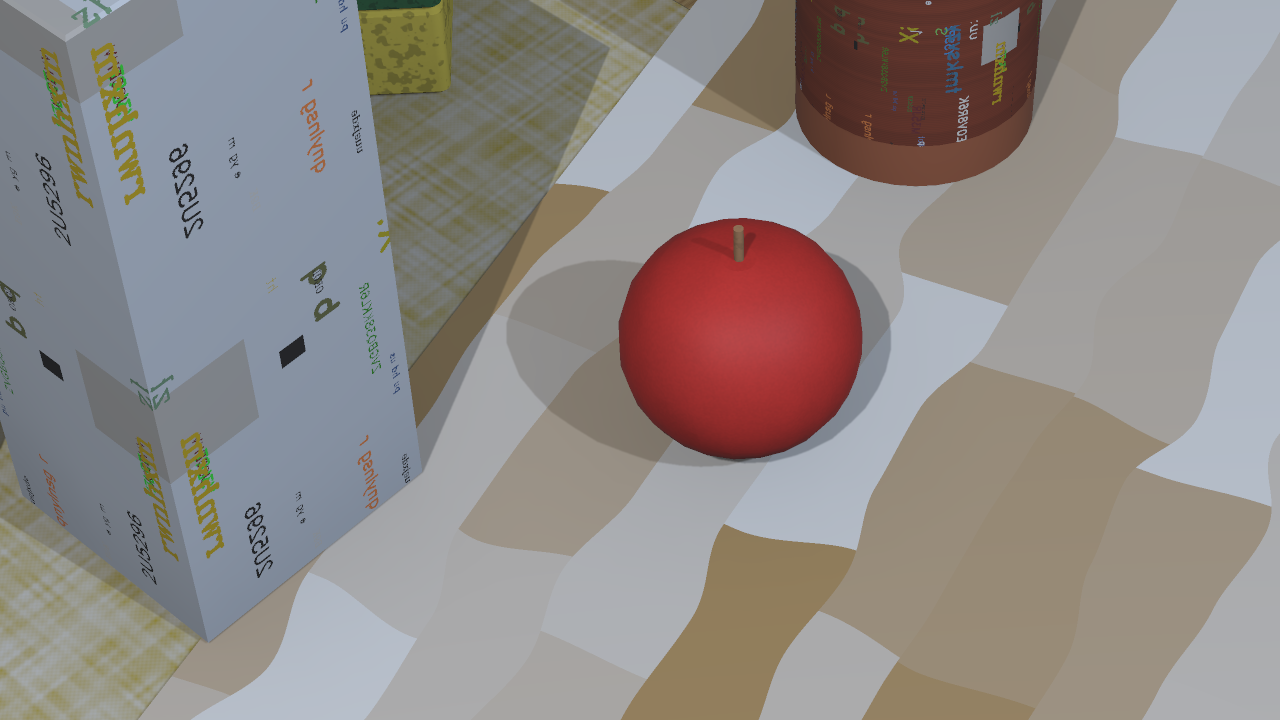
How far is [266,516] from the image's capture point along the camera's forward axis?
2.260 ft

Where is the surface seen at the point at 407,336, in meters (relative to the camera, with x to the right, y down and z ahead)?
(-0.062, -0.006, 0.766)

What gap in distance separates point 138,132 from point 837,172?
26.7 cm

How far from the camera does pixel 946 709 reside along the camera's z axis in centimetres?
67.6

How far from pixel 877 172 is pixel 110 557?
236 millimetres

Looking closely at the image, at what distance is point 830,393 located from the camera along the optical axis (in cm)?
70.5

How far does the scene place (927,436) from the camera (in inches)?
28.91

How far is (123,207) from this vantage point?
595mm

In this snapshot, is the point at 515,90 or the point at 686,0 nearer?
the point at 515,90

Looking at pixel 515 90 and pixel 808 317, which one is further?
pixel 515 90

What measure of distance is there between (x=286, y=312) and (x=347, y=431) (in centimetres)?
5.2

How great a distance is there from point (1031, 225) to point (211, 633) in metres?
0.250

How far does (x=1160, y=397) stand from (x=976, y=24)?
0.358 ft

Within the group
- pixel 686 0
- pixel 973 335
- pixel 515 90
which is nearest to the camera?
pixel 973 335

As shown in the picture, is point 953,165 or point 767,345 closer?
point 767,345

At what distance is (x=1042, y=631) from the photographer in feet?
2.266

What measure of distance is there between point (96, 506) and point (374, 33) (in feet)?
0.596

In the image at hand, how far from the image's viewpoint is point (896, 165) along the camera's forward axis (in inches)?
31.20

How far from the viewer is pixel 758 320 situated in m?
0.692

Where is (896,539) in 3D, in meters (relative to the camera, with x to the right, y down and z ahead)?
(0.063, 0.044, 0.712)

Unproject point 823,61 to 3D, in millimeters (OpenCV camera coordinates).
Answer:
(50, -81, 781)

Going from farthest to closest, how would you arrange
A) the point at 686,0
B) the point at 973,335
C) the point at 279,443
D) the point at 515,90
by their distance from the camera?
the point at 686,0
the point at 515,90
the point at 973,335
the point at 279,443

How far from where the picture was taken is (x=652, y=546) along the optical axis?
71.3 cm
